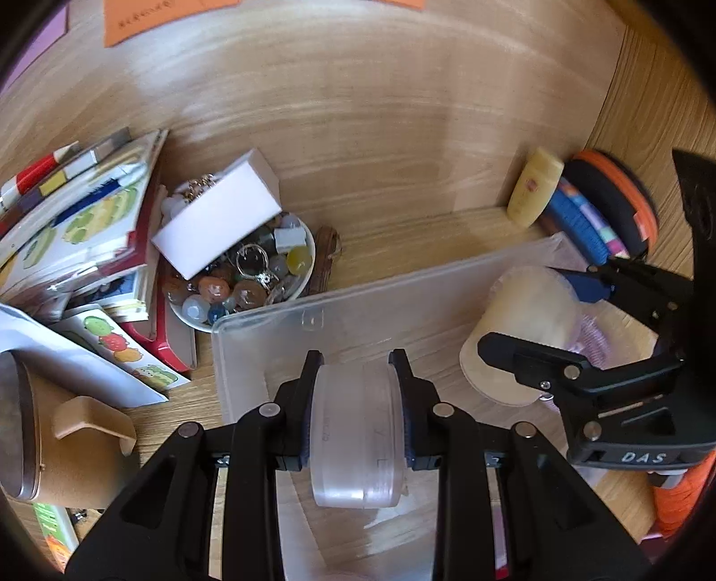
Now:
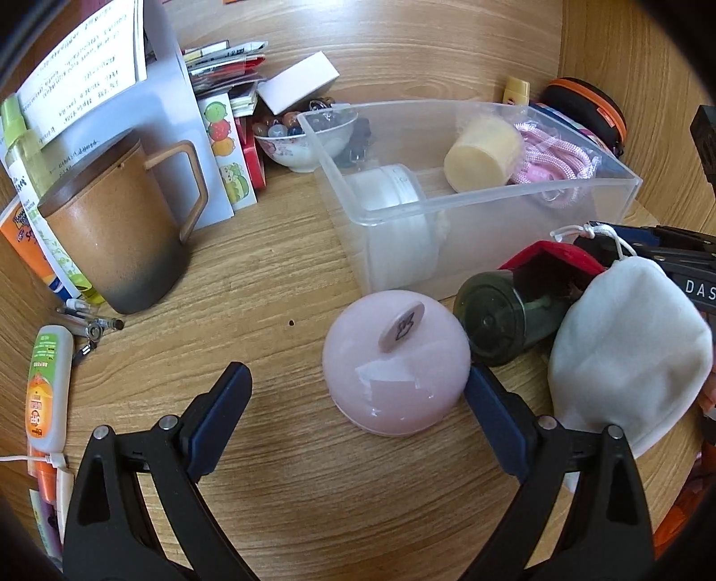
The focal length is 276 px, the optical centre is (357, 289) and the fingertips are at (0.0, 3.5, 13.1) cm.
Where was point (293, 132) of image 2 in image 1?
[216, 315]
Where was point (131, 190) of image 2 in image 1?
[64, 473]
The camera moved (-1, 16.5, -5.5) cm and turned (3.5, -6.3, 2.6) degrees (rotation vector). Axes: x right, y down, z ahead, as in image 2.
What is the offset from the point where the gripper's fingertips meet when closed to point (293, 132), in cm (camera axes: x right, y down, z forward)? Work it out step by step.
In image 1: (216, 315)
Lens distortion: too large to triangulate
Depth ≈ 20.9 cm
Right of the camera ≈ -5.6 cm
Down from the camera ≈ -13.8 cm
From the fingertips = (right, down, depth) − fingertips = (-5.6, -13.8, 20.9) − (0.0, 3.5, 13.1) = (-5.6, -17.3, 7.8) cm
Between the fingers? no
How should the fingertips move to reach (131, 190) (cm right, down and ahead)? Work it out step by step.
In image 1: (64, 473)
Lens distortion: too large to triangulate
Depth ≈ 11.5 cm
Right of the camera ≈ -13.5 cm
Down from the camera ≈ -5.9 cm
From the fingertips = (right, down, depth) − fingertips = (-13.5, -5.9, 11.5) − (0.0, 3.5, 13.1) = (-13.5, -9.4, -1.6) cm
Between the fingers? no
